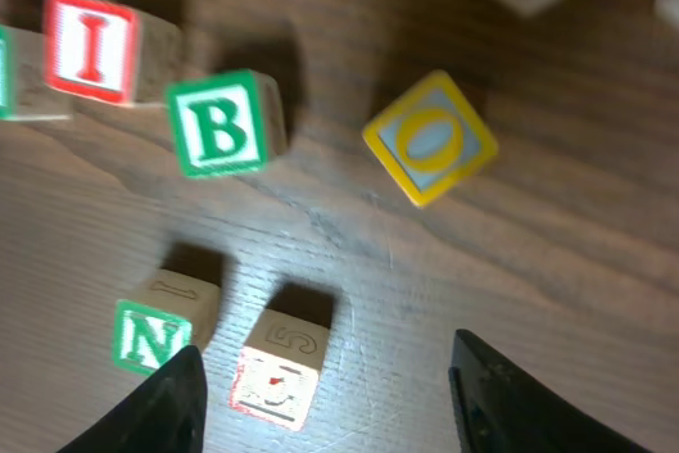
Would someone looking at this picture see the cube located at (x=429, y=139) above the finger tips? yes
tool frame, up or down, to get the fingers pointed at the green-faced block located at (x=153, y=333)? down
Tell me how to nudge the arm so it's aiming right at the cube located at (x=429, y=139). right by 33 mm, then up by 42 mm
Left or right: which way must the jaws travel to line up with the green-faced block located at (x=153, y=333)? left
